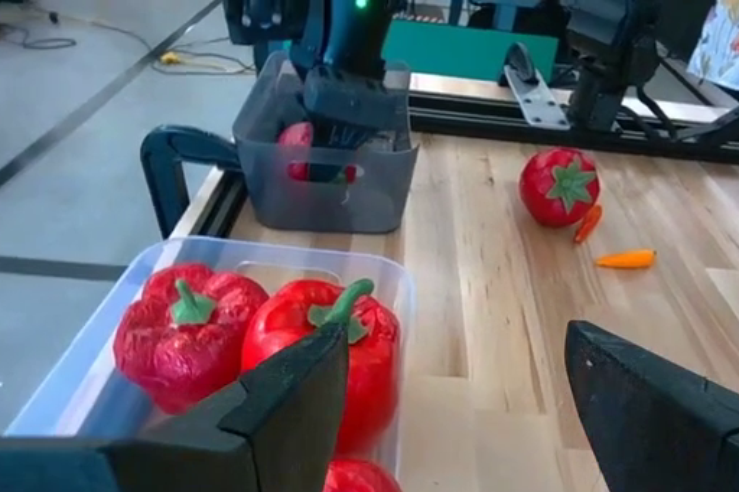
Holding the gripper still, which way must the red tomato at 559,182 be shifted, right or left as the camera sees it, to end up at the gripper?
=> Left
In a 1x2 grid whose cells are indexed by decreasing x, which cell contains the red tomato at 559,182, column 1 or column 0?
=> Column 0
